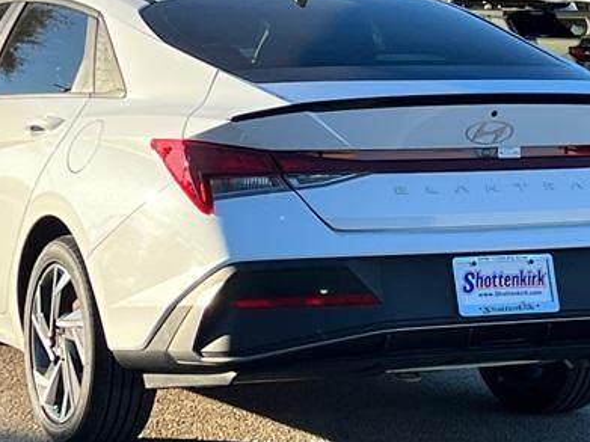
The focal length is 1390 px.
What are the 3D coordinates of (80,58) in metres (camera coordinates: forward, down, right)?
(5.06, -0.60, -0.78)

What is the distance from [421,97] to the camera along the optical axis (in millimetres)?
4250

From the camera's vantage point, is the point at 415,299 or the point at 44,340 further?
the point at 44,340

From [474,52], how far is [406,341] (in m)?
1.29

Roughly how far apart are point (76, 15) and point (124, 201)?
3.82 ft

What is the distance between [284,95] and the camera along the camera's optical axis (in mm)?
4210

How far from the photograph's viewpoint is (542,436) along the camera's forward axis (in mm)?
5153

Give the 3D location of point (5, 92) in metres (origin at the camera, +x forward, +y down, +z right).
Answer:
(5.40, -0.50, -1.13)

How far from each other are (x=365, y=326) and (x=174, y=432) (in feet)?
4.00

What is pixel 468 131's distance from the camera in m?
4.26

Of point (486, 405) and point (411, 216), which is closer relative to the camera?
point (411, 216)

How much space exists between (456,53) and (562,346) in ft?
3.76

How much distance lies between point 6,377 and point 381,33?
217cm

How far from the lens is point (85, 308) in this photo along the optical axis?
452cm

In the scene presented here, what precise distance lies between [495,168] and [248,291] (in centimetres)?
89

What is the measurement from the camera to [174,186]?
163 inches

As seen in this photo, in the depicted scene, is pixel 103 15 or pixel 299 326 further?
pixel 103 15

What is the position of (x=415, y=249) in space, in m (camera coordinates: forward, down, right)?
(4.13, 0.08, 0.36)

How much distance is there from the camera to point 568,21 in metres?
22.3

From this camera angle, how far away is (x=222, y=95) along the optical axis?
431cm

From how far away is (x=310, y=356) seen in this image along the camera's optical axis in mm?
4107
